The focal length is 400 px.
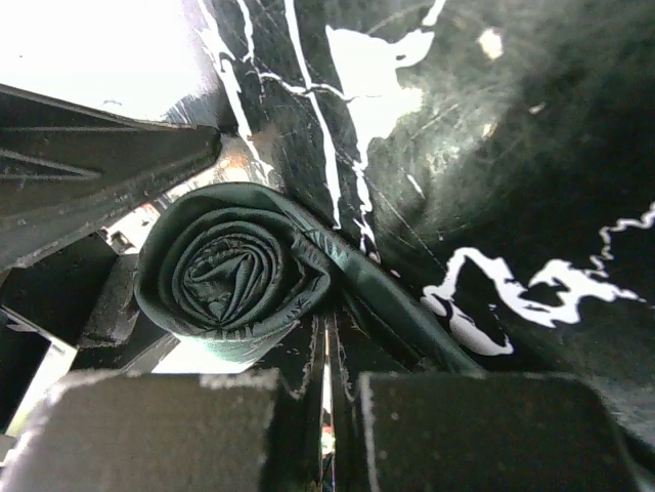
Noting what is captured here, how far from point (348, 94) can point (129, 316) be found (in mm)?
148

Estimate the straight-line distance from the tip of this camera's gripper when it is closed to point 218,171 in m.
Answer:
0.070

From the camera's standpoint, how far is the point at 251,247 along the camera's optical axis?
119 millimetres

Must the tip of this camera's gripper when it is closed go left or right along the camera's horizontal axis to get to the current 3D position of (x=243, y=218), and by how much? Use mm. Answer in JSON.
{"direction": "left", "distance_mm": 26}

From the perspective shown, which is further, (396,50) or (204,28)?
(204,28)

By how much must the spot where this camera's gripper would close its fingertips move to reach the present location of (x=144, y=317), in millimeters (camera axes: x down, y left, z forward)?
(9, 78, 21)

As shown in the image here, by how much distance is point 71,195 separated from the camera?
0.358ft

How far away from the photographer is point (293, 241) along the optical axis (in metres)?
0.120

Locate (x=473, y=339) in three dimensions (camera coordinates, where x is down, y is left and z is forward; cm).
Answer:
(2.1, -3.3, 9.4)

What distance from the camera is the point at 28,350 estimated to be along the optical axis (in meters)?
0.158

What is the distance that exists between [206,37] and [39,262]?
11.7cm

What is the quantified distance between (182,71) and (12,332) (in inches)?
4.70

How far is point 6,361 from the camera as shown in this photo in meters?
0.153

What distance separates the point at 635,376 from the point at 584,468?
1.63 inches

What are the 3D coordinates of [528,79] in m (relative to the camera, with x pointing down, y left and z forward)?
(-0.018, -0.021, 0.042)

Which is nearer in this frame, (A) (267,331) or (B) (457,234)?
(B) (457,234)

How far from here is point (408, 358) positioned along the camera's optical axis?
10.7 centimetres

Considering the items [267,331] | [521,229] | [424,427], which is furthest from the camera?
[267,331]

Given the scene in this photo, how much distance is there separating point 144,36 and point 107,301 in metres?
0.114

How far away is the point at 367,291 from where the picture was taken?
107mm

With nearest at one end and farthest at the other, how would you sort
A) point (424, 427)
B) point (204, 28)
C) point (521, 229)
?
point (424, 427), point (521, 229), point (204, 28)

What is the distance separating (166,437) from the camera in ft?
0.101

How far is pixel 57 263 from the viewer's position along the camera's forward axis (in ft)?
0.526

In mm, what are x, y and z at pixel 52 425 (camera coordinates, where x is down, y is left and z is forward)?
(14, 22, 31)

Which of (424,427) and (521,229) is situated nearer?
(424,427)

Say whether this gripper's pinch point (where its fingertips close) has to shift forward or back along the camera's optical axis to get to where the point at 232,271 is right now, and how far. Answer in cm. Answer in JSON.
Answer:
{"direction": "back", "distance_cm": 3.1}
